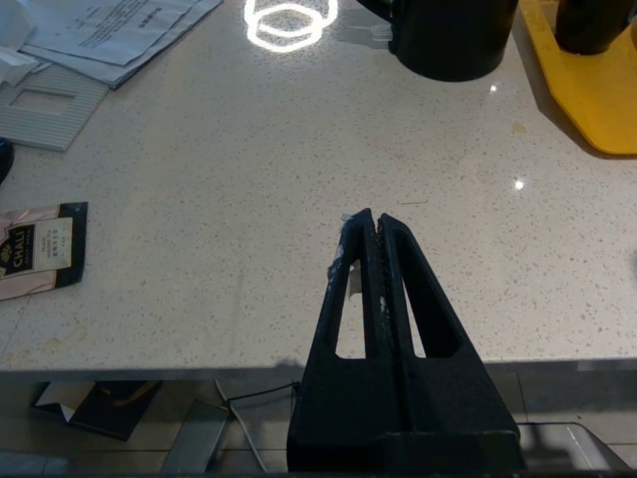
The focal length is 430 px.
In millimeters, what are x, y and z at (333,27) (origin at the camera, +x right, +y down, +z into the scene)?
(20, -272, 557)

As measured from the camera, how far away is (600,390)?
1.088 meters

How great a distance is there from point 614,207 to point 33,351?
0.521 metres

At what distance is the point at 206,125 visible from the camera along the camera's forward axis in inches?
18.57

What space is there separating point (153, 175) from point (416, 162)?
26.2 cm

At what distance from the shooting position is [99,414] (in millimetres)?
1063

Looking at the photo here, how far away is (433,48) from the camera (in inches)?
18.47

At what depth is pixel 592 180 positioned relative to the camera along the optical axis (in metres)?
0.411

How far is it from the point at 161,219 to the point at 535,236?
0.343 meters

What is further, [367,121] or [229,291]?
[367,121]

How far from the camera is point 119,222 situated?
0.411 metres

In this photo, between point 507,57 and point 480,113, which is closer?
point 480,113

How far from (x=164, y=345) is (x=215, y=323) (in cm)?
4.3

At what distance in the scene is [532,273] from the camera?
0.362 metres

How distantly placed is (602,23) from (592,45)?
26mm

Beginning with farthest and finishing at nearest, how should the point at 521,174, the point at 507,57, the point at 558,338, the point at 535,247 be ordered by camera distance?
1. the point at 507,57
2. the point at 521,174
3. the point at 535,247
4. the point at 558,338

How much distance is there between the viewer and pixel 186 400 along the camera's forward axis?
1118 mm

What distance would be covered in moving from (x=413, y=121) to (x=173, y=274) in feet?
0.948

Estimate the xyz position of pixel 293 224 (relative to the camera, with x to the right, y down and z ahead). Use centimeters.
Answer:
(-2.2, -1.4, 40.1)

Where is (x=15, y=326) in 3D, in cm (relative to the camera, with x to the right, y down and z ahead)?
(-25.0, 7.2, 36.5)

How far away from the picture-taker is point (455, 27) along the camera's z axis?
17.52 inches

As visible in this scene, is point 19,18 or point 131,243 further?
point 19,18

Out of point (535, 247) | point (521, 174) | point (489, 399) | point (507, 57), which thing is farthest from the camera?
point (507, 57)
